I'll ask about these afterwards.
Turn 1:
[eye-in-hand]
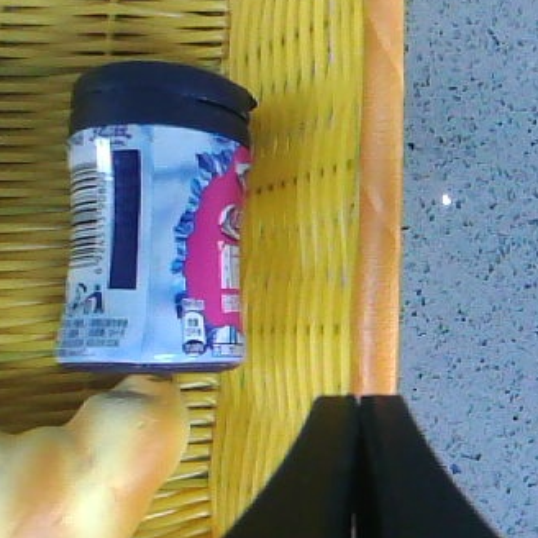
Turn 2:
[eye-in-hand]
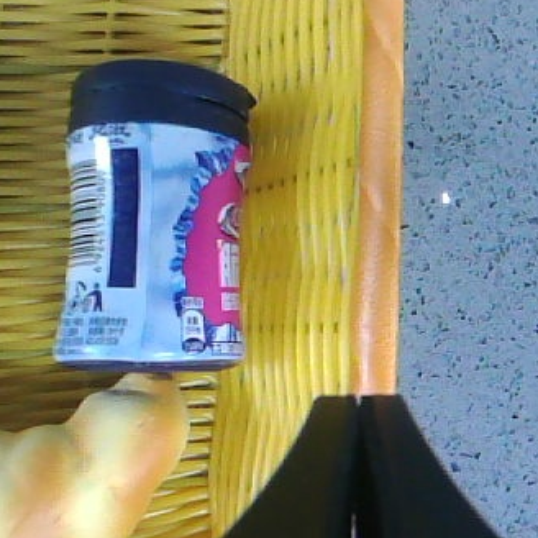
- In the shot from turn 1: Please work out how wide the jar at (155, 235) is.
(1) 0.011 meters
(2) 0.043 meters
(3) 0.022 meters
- 2
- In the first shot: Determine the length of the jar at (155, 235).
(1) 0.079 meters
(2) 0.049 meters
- 1
